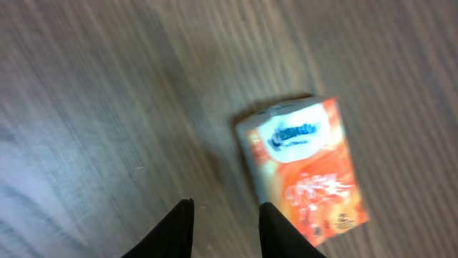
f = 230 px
gripper has to go right for the small orange Kleenex pack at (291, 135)?
(A) Yes
(B) No
Answer: A
How far to go forward till I'm level with the small orange Kleenex pack?
(A) 1.4 cm
(B) 0.4 cm
(C) 2.9 cm
(D) 0.7 cm
Answer: C
Before grasping, in my camera's picture, do I need to go up or down to point straight at the small orange Kleenex pack?
(A) down
(B) up
Answer: B
